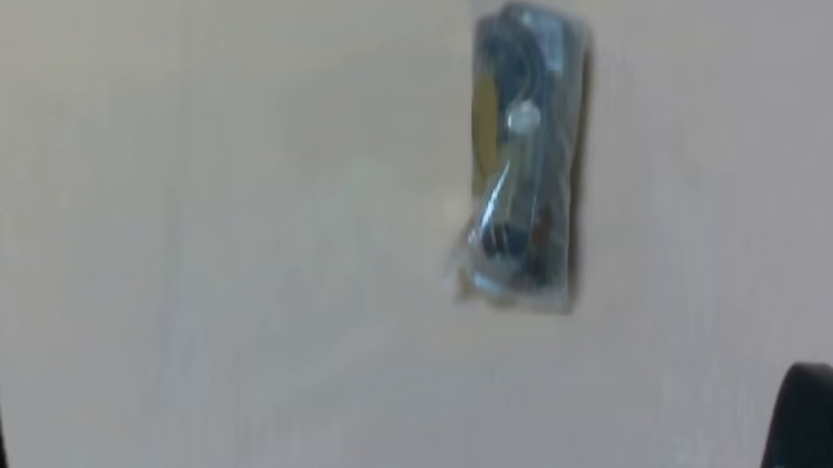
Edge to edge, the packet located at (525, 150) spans 4.0 cm.
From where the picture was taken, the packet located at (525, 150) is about 34.6 cm away.
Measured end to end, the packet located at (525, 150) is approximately 11.7 cm.
